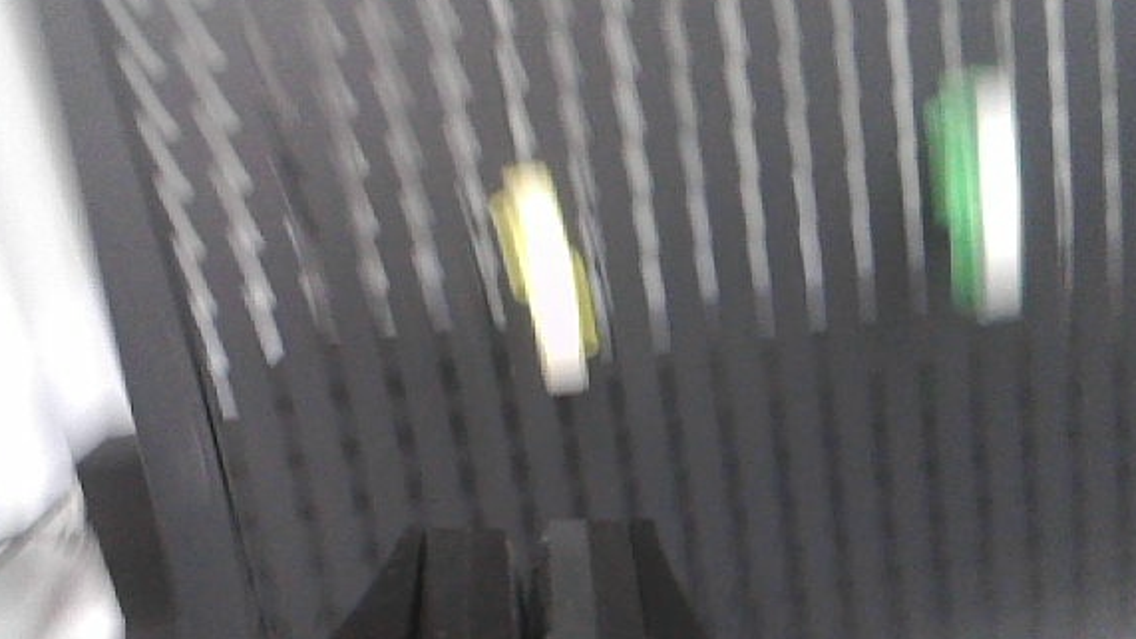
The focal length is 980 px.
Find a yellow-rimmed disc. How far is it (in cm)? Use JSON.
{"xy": [548, 279], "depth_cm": 27.7}
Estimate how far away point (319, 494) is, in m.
0.280
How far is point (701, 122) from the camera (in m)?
0.280
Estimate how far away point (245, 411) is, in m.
0.273
